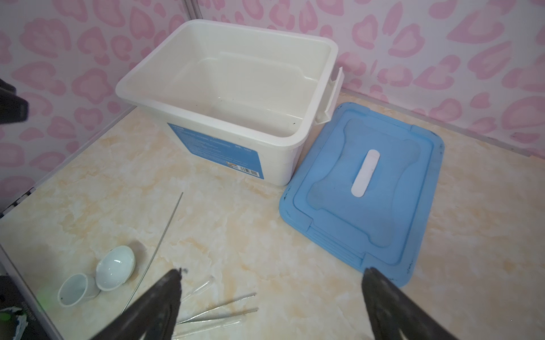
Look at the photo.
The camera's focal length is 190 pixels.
What is the up/down distance the TCP must travel in the tool frame to align with the metal tweezers? Use mm. 231 millimeters down
Where does the blue lid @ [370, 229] sit, left or right, with respect to the gripper? right
How far ahead of the fingertips, in the direction they point, is the blue lid? Use mm. 190 millimeters
What distance along the pointing axis separates the jaws from the small white dish @ [116, 266]? Use mm. 173 millimeters
Where does the small white dish @ [116, 266] sit, left or right, with respect to the gripper? left
